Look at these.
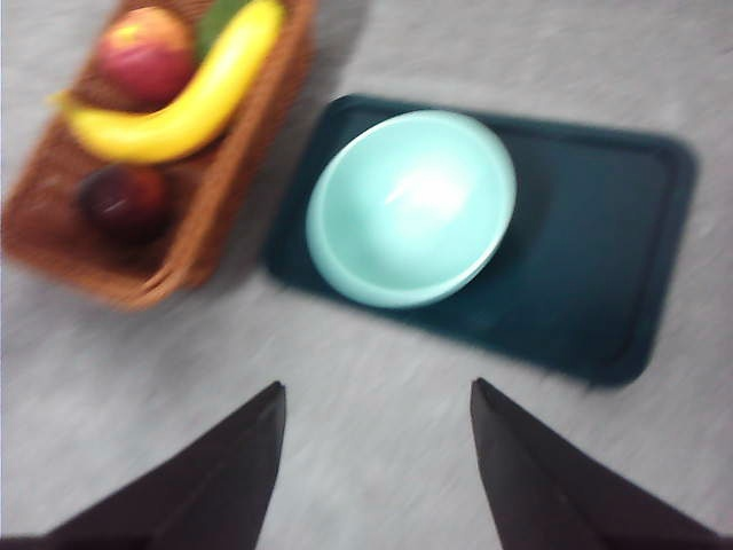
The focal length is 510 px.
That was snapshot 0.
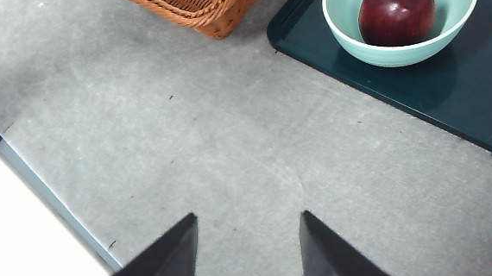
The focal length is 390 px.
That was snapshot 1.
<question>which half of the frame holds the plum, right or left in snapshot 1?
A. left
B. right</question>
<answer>B. right</answer>
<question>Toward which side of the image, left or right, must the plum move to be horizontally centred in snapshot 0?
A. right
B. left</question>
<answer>A. right</answer>
